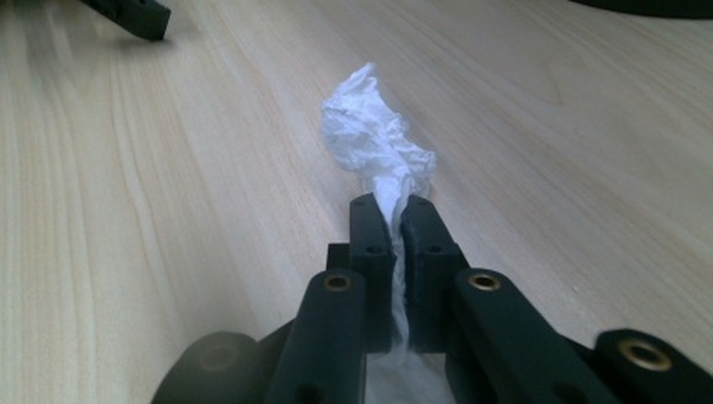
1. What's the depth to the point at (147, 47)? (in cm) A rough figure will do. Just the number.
19
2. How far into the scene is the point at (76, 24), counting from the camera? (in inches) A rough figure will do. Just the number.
8
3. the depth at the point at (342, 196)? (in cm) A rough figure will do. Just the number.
13
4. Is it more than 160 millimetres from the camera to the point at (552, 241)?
No.
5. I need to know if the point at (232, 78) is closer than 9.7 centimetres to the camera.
No.
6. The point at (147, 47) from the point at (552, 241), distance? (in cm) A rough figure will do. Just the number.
21
